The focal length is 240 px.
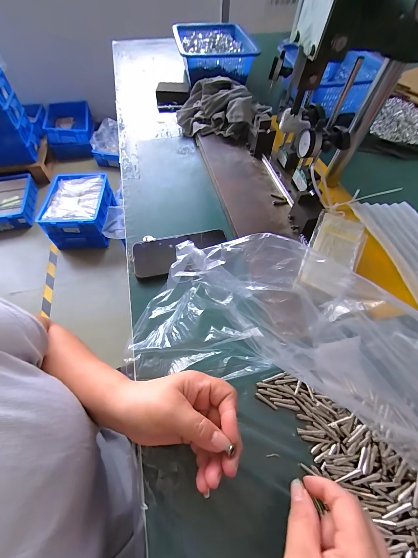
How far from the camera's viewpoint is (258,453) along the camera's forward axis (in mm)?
254

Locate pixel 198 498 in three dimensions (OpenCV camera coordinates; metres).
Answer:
(-0.011, 0.216, 0.226)

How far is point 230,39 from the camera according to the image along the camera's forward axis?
2.500ft

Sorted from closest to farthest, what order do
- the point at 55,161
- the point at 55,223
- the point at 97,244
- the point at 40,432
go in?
1. the point at 40,432
2. the point at 55,223
3. the point at 97,244
4. the point at 55,161

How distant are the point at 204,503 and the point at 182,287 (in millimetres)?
235

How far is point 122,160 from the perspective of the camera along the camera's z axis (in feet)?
1.875

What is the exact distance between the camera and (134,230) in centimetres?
44.1

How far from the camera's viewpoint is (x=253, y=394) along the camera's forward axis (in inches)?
11.32

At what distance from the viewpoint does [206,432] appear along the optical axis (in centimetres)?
20.7

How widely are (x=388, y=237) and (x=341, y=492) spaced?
0.389 m

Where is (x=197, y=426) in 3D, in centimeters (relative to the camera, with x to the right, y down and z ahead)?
(-1.1, 13.1, 20.6)

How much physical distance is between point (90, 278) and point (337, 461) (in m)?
1.375

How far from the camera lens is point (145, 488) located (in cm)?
23.0

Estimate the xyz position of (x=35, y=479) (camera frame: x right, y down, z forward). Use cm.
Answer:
(-12.7, 14.6, 16.5)

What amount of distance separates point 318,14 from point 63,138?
229.5cm

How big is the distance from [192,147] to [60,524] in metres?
0.677

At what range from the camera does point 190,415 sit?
0.212 meters

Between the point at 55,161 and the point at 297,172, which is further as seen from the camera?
the point at 55,161

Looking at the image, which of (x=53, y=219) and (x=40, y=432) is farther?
(x=53, y=219)

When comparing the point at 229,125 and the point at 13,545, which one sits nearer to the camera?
the point at 13,545

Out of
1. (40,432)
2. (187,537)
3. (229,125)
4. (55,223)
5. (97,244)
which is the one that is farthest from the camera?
(97,244)

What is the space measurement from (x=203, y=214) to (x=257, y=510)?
1.413 ft

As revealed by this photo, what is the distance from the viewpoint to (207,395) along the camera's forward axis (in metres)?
0.233
